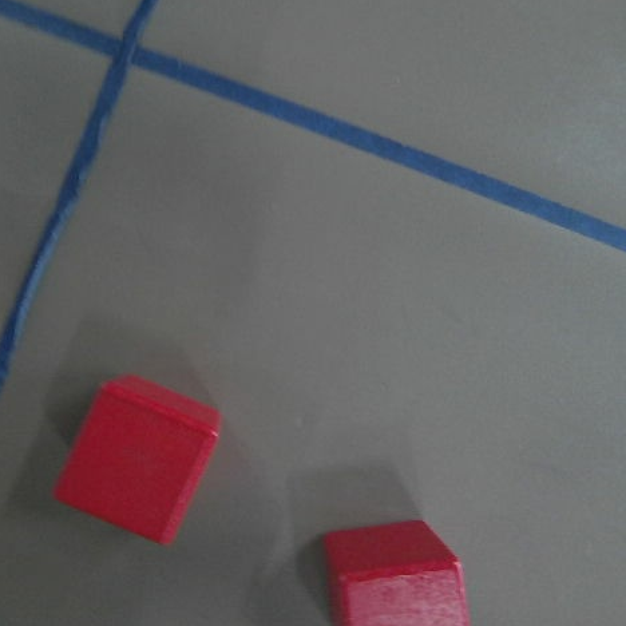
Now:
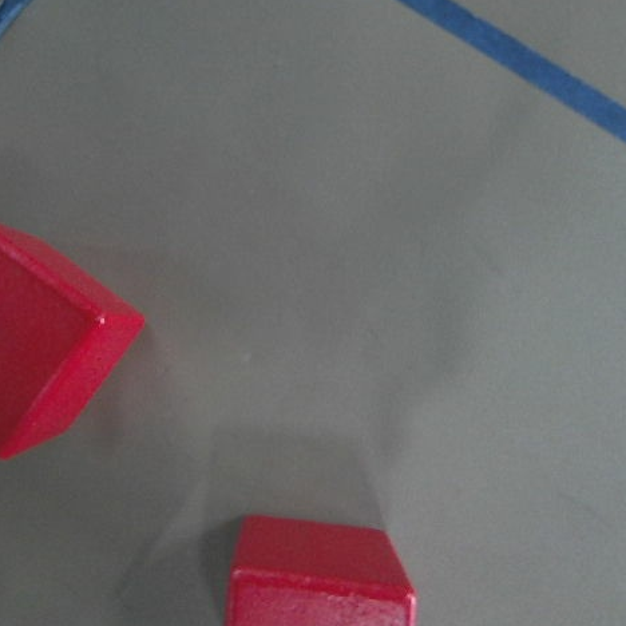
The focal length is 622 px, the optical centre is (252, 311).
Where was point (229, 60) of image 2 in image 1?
[235, 212]
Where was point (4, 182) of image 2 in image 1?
[90, 337]
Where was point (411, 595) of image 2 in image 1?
[456, 562]
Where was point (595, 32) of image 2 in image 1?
[487, 139]
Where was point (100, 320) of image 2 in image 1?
[214, 434]
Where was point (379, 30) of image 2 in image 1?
[337, 168]
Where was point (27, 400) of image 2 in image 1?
[176, 500]
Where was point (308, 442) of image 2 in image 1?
[355, 471]
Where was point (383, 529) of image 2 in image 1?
[421, 519]
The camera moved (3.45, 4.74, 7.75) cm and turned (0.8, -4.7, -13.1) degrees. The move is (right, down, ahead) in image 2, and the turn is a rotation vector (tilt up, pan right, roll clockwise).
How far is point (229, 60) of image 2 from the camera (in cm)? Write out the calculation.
Match in image 1: (235, 212)
Lens distortion: small
Corrected for the turn = (235, 212) rotated by (-0.8, 4.7, 13.1) degrees = (308, 225)
Disparity in y = 225 - 60 = 165 px
Pixels from centre = 225 - 311 = -86 px
Depth = (focal length · move down - pixels from centre · move ahead) / disparity = (622 · 4.74 - (-86) · 7.75) / 165 = (2948.28 - (-666.5)) / 165 = 3614.78 / 165 = 21.9 cm
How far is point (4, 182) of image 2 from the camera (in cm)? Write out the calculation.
Match in image 1: (90, 337)
Lens distortion: small
Corrected for the turn = (90, 337) rotated by (-0.8, 4.7, 13.1) degrees = (140, 314)
Disparity in x = 140 - 4 = 136 px
Pixels from centre = 140 - 252 = -112 px
Depth = (focal length · move right - pixels from centre · move ahead) / disparity = (622 · 3.45 - (-112) · 7.75) / 136 = (2145.9 - (-868)) / 136 = 3013.9 / 136 = 22.2 cm
